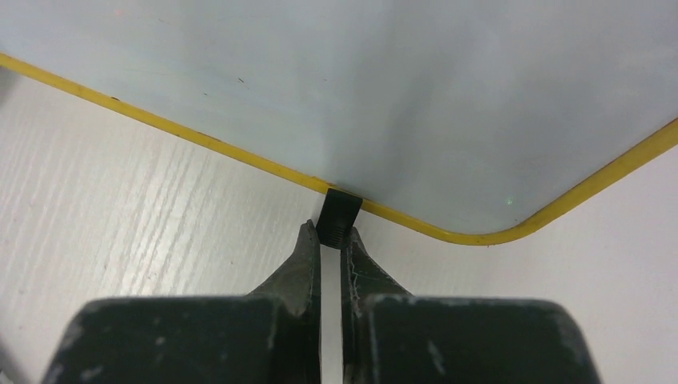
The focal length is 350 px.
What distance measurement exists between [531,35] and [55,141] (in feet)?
0.739

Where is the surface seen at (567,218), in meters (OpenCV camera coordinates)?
(0.117, 0.013, 0.174)

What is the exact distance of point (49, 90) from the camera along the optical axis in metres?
0.144

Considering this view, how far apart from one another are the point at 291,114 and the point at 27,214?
0.118 meters

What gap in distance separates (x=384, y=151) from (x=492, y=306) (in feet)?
0.434

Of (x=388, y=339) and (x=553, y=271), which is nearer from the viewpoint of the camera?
(x=388, y=339)

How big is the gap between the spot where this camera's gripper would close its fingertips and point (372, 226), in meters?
0.021

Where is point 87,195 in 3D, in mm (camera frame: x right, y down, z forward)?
(-106, 1, 146)

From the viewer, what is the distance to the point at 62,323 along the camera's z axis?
0.472ft

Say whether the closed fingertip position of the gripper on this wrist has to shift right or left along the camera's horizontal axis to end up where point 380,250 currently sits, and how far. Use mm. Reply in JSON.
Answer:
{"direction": "right", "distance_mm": 22}

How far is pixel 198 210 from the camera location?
0.151m

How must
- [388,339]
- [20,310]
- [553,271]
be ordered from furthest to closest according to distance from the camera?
[553,271]
[20,310]
[388,339]

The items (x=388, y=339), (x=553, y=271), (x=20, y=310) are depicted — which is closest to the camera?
(x=388, y=339)

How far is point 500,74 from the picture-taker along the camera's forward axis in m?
0.170

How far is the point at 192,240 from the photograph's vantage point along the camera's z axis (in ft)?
0.495

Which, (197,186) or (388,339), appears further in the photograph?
(197,186)

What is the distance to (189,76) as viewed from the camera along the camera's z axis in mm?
151

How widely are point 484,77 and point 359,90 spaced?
0.207ft

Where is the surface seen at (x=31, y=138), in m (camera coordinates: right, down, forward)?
(-0.127, -0.023, 0.143)

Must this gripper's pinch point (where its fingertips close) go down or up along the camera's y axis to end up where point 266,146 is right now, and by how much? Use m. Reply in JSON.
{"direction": "up", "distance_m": 0.038}

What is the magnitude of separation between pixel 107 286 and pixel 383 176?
0.426ft

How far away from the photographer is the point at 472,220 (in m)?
0.167

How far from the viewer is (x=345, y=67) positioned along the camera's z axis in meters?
0.160

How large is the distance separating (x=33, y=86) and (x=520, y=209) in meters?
0.226

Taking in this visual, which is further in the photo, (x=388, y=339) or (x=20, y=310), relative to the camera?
(x=20, y=310)

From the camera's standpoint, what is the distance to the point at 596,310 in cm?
17.6

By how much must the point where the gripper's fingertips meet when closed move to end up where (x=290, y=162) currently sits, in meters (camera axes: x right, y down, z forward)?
(-0.020, -0.031, 0.007)
